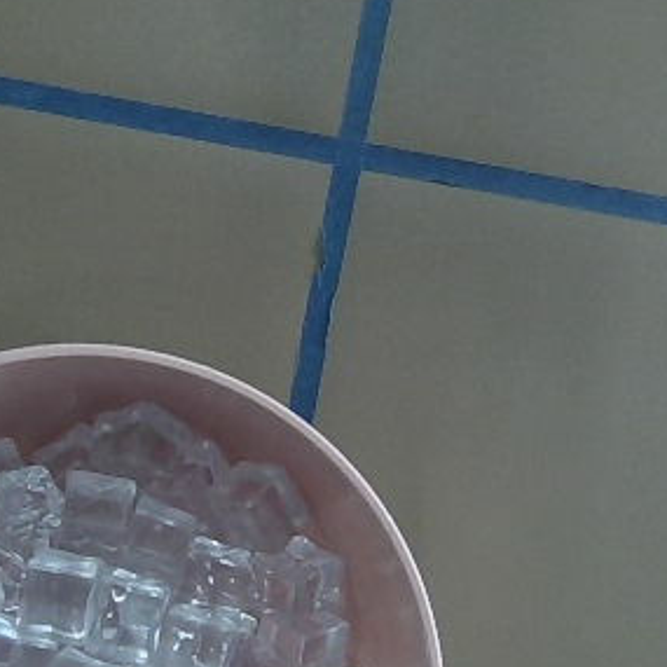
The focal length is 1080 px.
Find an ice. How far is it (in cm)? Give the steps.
Position in the image: (64, 595)
Edge pixels: (23, 583), (100, 604)
Size in the image = √((100 - 23)² + (604 - 583)²) = 80 px
True size ≈ 2.5 cm
Depth = focal length × true size / size in the image = 1080 × 2.5 / 80 = 33.8 cm
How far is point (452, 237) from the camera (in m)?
0.40
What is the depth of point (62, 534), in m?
0.35
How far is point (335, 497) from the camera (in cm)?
32.3
